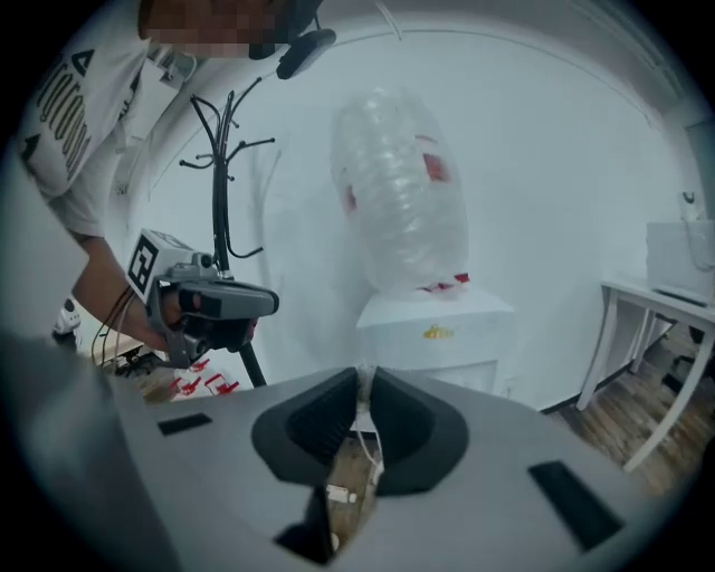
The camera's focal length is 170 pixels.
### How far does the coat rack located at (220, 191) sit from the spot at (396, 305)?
64.7 centimetres

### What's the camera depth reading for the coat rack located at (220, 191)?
42.2 centimetres

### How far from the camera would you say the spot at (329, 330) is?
64.4 centimetres

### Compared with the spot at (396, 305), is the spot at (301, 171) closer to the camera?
no

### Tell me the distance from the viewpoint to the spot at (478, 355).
26.5 centimetres

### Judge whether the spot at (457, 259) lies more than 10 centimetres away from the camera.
yes

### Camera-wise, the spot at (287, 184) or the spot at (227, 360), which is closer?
the spot at (287, 184)

